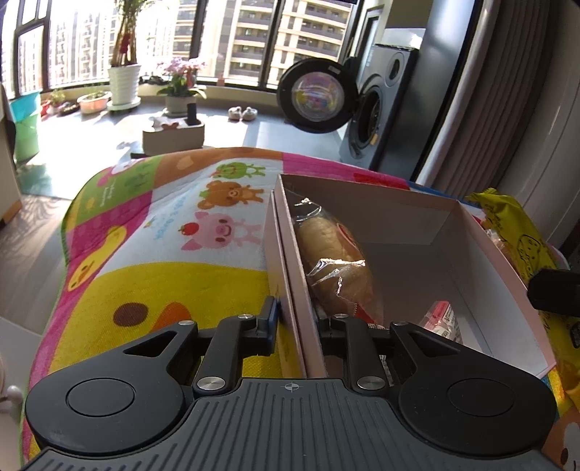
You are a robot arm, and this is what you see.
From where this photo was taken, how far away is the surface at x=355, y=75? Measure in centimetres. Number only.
169
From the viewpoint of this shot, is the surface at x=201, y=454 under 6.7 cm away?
Yep
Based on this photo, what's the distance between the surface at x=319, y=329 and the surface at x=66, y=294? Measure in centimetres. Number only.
35
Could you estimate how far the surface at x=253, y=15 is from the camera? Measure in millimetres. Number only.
1694
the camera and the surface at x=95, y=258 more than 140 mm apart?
Yep
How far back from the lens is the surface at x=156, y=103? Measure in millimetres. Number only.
1946
